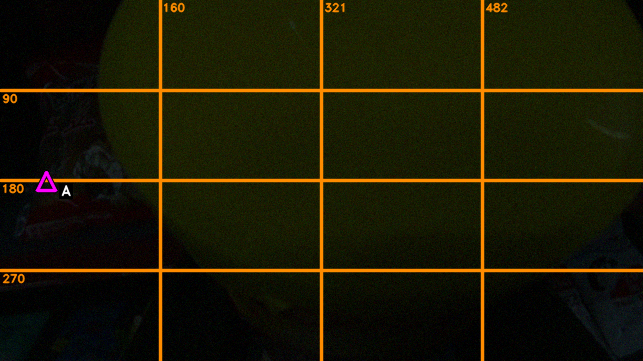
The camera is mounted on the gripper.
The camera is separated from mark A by 48.2cm.
